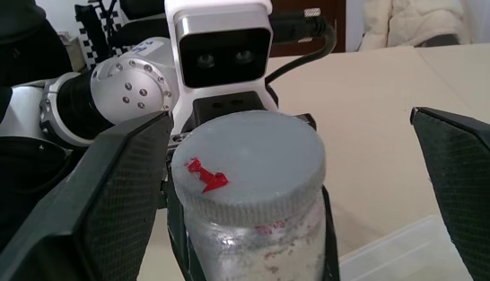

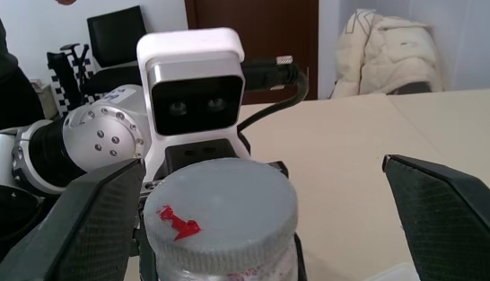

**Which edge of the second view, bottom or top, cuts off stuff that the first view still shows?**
bottom

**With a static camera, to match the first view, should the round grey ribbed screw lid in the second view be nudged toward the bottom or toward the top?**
toward the top

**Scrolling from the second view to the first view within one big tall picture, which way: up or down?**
down

